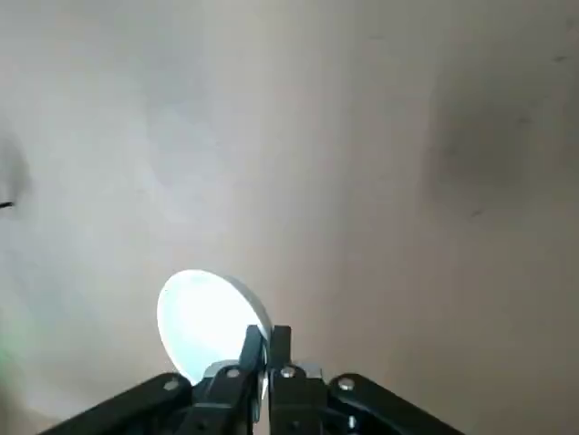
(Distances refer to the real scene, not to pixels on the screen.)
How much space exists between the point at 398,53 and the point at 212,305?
0.21 m

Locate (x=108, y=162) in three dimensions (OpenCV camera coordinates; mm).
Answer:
(-182, -55, 354)

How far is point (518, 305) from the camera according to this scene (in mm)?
290

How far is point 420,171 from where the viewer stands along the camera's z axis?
27.2cm

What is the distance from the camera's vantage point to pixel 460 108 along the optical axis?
24.9 cm

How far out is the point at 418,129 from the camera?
261 millimetres

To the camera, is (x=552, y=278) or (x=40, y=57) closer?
(x=552, y=278)

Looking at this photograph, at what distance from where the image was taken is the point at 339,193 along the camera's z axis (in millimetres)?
298

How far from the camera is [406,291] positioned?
1.033ft

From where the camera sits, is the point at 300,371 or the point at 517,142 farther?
the point at 517,142

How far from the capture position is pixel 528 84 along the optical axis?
0.23 meters

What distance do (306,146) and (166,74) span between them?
13.6 centimetres

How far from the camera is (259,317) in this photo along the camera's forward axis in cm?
14.3

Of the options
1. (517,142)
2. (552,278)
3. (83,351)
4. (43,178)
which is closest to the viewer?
(517,142)

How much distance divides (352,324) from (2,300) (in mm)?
494

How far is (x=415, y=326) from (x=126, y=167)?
318mm

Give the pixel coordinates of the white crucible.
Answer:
(209, 319)

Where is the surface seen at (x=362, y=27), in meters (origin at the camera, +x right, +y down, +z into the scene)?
(0.051, -0.133, 0.246)
